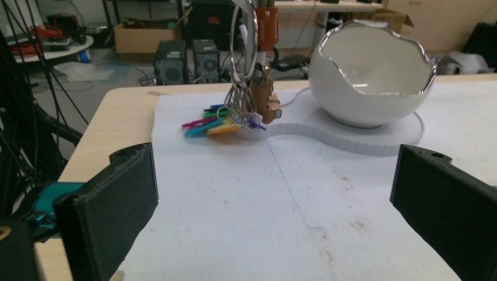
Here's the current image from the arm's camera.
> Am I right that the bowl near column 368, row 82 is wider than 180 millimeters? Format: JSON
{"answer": false}
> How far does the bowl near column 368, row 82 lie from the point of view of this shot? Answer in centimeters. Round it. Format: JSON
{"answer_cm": 35}
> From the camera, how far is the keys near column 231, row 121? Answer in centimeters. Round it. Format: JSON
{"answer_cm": 29}
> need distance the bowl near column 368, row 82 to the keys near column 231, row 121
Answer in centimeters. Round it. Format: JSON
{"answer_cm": 20}
